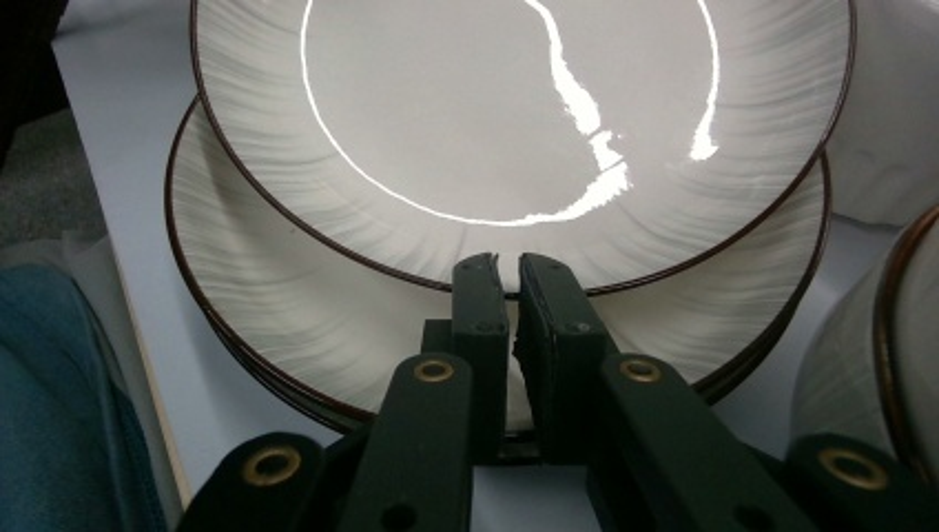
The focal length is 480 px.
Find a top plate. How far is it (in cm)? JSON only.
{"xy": [594, 134], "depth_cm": 13.0}
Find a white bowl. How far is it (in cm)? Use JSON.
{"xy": [869, 373], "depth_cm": 7.2}
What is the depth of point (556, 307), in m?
0.08
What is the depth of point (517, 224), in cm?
11.7
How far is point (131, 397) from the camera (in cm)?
14.8
